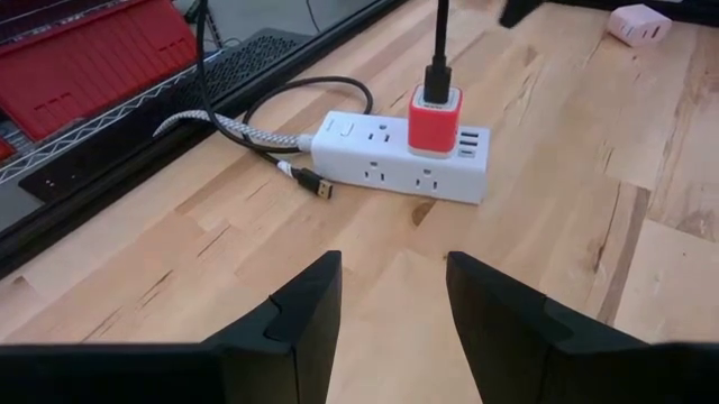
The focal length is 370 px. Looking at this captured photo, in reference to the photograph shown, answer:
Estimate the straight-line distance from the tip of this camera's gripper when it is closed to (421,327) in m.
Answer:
0.123

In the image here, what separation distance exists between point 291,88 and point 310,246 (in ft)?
0.718

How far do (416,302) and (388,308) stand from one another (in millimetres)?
18

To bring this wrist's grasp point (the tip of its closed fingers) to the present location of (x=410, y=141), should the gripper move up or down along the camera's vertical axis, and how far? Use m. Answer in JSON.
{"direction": "up", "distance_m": 0.063}

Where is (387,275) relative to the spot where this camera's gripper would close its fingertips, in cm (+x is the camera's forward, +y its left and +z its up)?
(13.3, -0.6, -2.8)

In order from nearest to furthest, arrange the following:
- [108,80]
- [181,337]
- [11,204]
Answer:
[181,337], [11,204], [108,80]

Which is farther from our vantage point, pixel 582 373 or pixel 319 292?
pixel 319 292

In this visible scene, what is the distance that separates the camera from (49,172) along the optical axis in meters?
0.578

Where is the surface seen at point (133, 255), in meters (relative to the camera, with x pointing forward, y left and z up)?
(0.268, 0.170, -0.037)

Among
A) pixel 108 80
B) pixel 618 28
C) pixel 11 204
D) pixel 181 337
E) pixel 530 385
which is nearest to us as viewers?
pixel 530 385

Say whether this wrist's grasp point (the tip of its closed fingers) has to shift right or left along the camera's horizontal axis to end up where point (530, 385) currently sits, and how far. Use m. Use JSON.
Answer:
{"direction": "right", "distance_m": 0.019}

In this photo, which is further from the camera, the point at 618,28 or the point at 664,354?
the point at 618,28

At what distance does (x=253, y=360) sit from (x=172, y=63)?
1.300 m

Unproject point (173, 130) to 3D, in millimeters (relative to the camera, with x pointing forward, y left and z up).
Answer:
(340, 177, 70)

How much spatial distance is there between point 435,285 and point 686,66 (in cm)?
37.7

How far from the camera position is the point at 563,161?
300mm

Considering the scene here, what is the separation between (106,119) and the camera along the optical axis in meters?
1.001

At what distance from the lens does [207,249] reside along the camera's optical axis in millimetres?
267

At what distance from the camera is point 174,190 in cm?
31.1

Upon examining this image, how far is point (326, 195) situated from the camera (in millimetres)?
287

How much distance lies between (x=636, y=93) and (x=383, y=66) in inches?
10.15

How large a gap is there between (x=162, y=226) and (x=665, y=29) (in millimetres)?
548

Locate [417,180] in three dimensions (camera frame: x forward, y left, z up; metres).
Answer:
(0.272, -0.041, 0.019)

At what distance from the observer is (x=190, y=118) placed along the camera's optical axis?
1.144ft

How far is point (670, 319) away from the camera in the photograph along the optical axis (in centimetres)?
20.9

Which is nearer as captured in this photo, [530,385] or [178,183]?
[530,385]

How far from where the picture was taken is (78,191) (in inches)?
11.59
